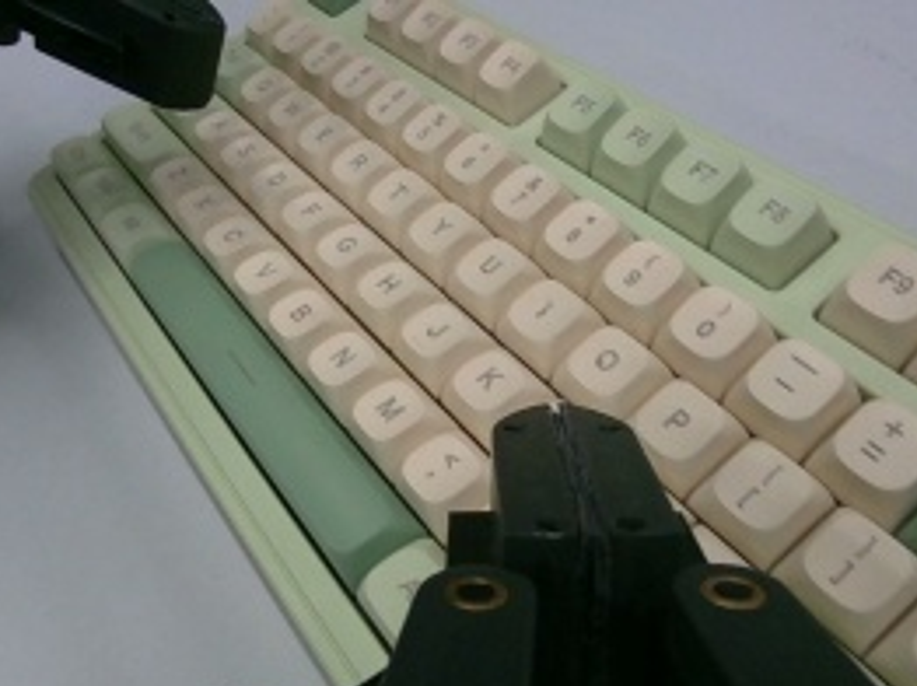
Prompt: What's the camera depth reading for the space bar?
A) 30 cm B) 7 cm C) 14 cm
Response: C

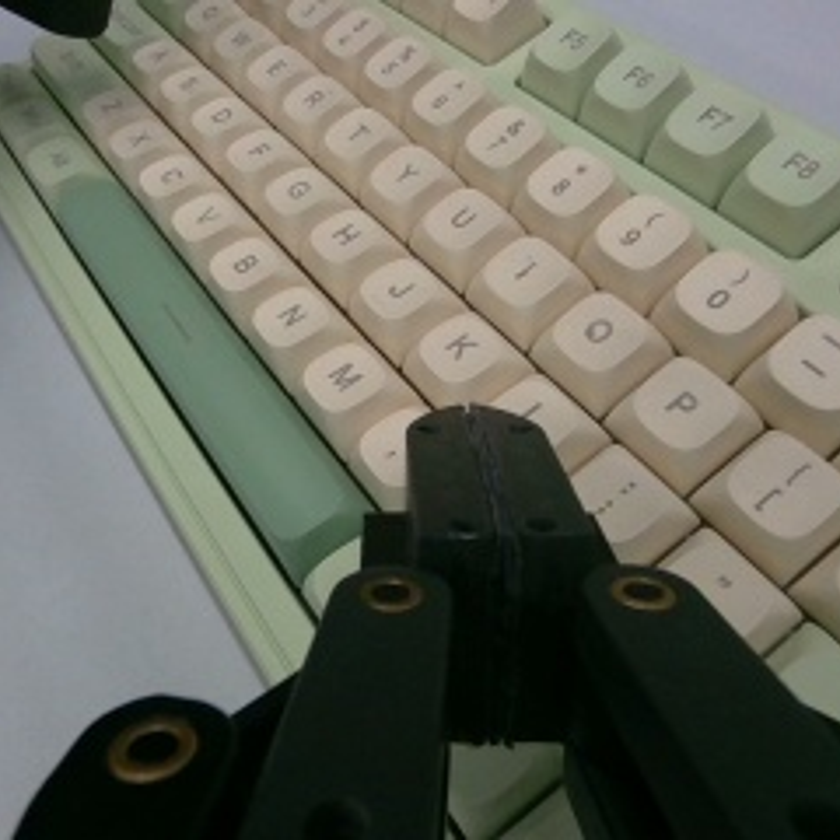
Prompt: What's the camera depth reading for the space bar?
A) 22 cm B) 7 cm C) 13 cm
Response: C

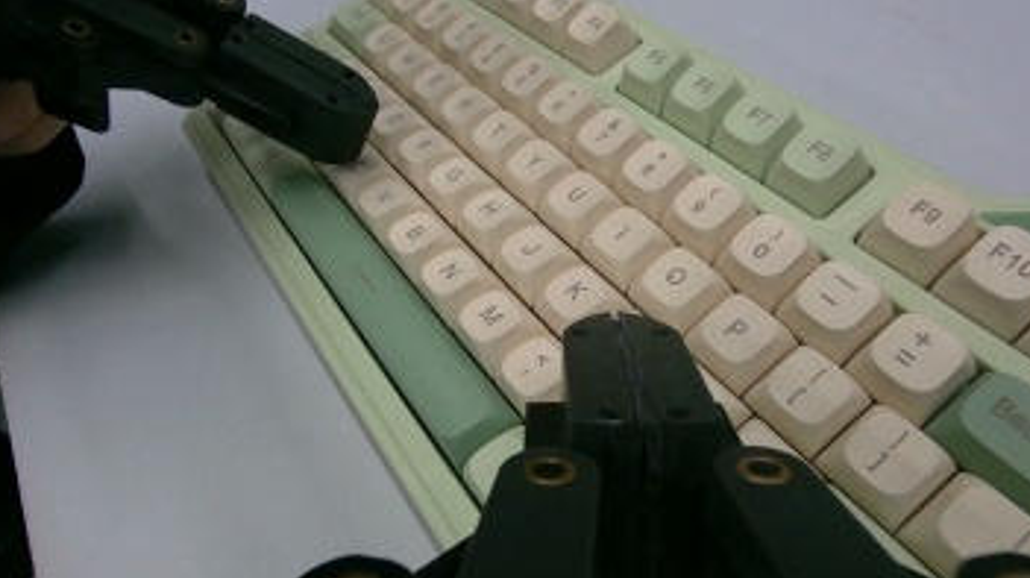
Prompt: What's the camera depth reading for the space bar?
A) 22 cm B) 14 cm
Response: B

